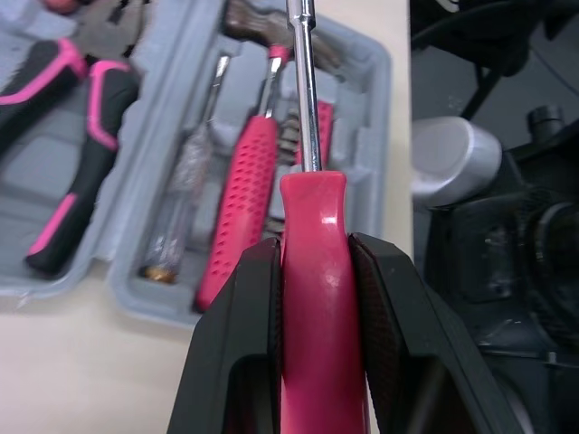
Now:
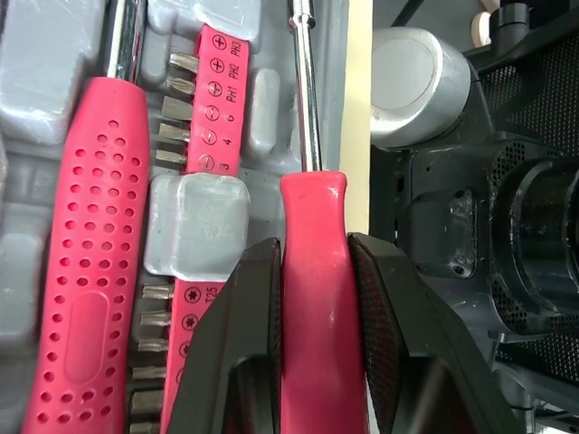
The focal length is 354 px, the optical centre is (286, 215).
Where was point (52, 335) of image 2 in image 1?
[219, 234]
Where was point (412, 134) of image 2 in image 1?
[454, 192]
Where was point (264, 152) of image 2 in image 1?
[338, 162]
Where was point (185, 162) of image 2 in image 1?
[293, 161]
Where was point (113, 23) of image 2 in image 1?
[264, 93]
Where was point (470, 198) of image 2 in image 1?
[503, 230]
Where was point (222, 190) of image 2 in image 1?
hidden
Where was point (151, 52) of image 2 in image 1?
[279, 109]
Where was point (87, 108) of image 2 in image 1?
[249, 128]
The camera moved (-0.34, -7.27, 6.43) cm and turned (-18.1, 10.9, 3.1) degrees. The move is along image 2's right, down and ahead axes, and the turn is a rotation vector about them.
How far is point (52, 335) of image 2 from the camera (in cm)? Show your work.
Match in image 1: (219, 234)
Lens distortion: small
Corrected for the turn = (219, 234) rotated by (18.1, -10.9, -3.1) degrees = (140, 123)
Parallax in y = 123 - 335 = -212 px
Pixels from centre = 123 - 215 = -92 px
Depth = (focal length * move down - pixels from centre * move ahead) / parallax = (354 * (-7.27) - (-92) * 6.43) / (-212) = (-2573.58 - (-591.56)) / (-212) = -1982.02 / (-212) = 9.3 cm
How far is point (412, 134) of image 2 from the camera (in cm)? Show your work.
Match in image 1: (454, 192)
Lens distortion: small
Corrected for the turn = (454, 192) rotated by (18.1, -10.9, -3.1) degrees = (382, 71)
Parallax in y = 71 - 134 = -63 px
Pixels from centre = 71 - 215 = -144 px
Depth = (focal length * move down - pixels from centre * move ahead) / parallax = (354 * (-7.27) - (-144) * 6.43) / (-63) = (-2573.58 - (-925.92)) / (-63) = -1647.66 / (-63) = 26.2 cm
